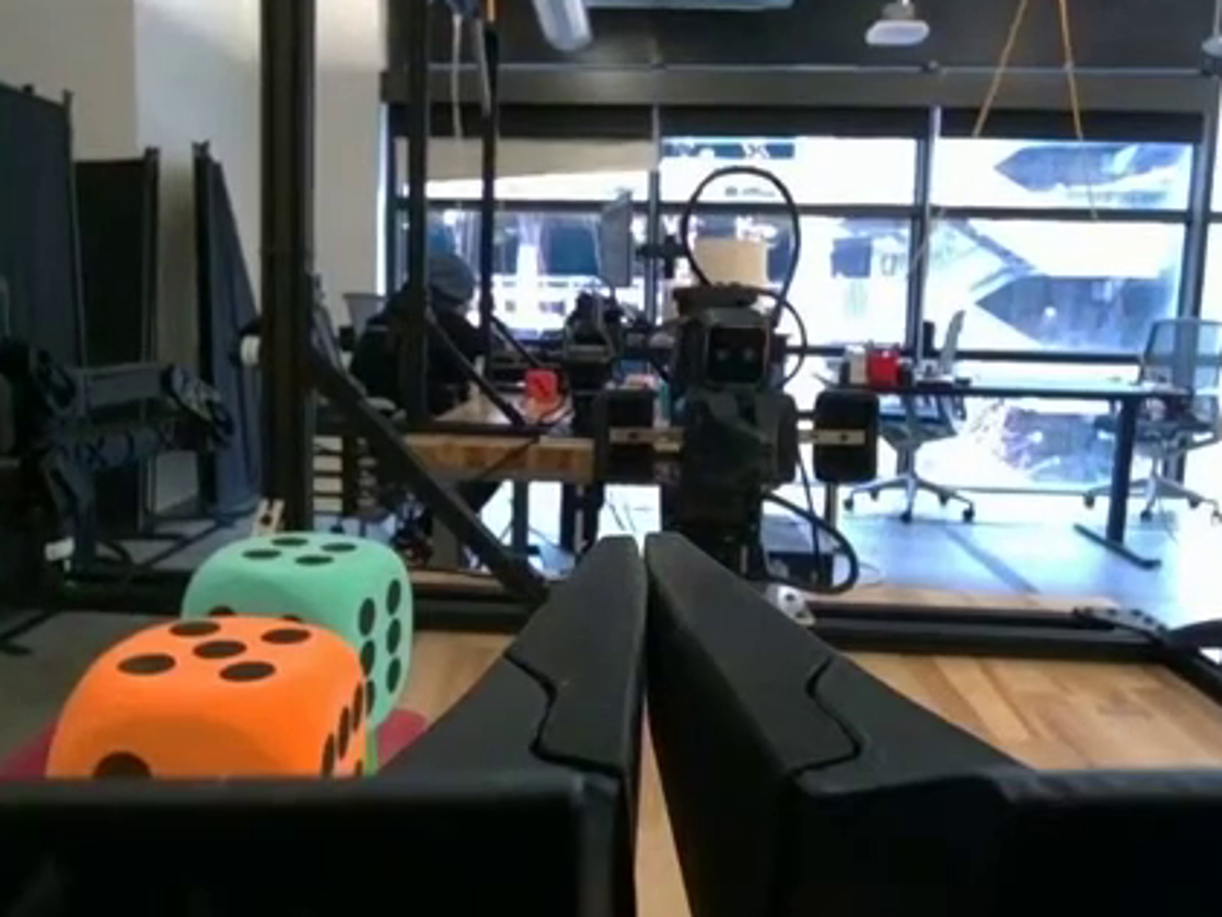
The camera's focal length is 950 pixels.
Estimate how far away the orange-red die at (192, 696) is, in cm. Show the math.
Physical size ≈ 8.9 cm
Opposite edges: (74, 696), (364, 696)
Size in the image = 364 - 74 = 290 px
Distance from the camera = focal length × physical size / size in the image = 950 × 8.9 / 290 = 29.2 cm
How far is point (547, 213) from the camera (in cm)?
482.8
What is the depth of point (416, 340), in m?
2.207
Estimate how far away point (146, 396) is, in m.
0.900
